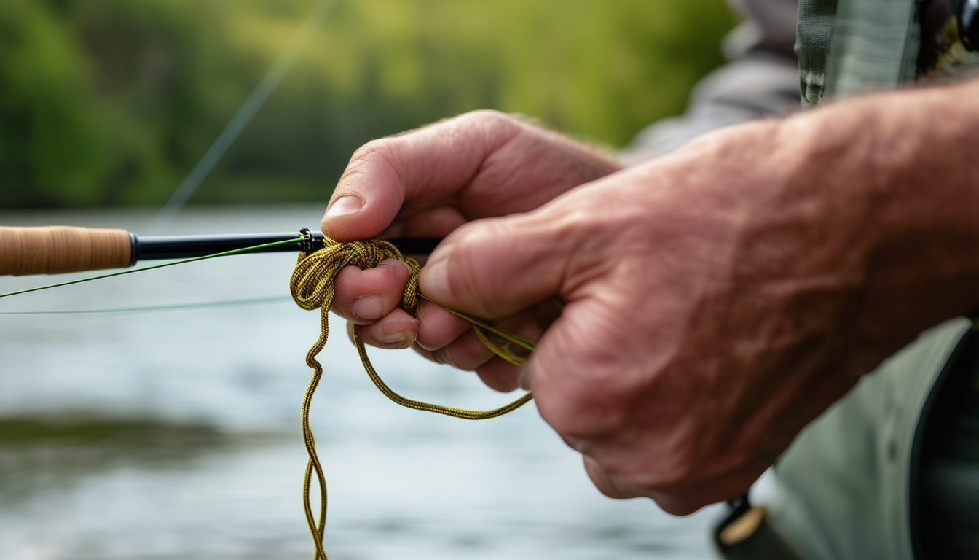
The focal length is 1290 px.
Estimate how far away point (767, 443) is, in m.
0.465
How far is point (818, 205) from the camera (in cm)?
43.7
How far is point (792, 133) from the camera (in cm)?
44.8
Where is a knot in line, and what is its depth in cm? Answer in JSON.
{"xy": [341, 257], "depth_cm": 53.3}
